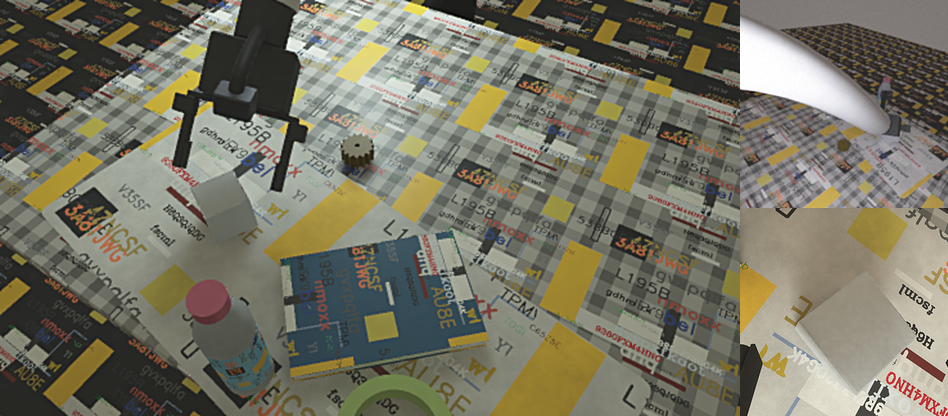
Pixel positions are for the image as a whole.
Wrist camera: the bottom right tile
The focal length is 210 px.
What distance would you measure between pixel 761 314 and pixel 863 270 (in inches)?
3.56

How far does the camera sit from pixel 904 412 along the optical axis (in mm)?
169

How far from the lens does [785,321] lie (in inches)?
6.10

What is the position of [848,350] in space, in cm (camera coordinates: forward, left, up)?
(11.3, -0.3, -2.1)

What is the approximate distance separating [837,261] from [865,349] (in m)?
0.087

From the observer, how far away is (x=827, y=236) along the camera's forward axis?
0.575ft

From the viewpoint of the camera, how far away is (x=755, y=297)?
15.2 centimetres

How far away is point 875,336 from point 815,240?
3.91 inches

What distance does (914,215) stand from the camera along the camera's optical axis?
203mm

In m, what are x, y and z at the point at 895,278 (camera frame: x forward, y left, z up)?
(0.186, -0.046, 0.029)

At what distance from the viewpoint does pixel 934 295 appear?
0.637ft

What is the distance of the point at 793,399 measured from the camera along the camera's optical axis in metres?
0.148

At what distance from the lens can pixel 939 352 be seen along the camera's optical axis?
7.33 inches

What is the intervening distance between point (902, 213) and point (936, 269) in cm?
6.1

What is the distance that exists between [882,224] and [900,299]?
71 millimetres

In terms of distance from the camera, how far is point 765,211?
0.539 ft

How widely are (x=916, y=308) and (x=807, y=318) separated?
113 mm

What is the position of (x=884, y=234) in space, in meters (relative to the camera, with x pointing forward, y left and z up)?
(0.191, -0.037, 0.070)
